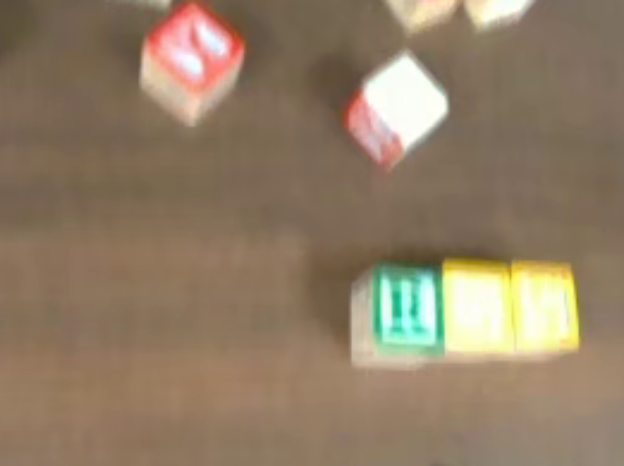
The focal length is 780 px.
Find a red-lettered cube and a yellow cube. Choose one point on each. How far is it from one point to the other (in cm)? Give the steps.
Red-lettered cube: pixel (194, 48), depth ~ 31.2 cm
Yellow cube: pixel (546, 321), depth ~ 32.4 cm
Difference across the image ~ 18.2 cm
Depth difference = 32.4 - 31.2 = 1.2 cm
Distance = sqrt(difference across the image**2 + depth difference**2) = sqrt(18.2**2 + 1.2**2) = 18.2 cm
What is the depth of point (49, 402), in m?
0.285
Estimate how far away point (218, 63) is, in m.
0.314
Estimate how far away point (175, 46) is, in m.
0.310
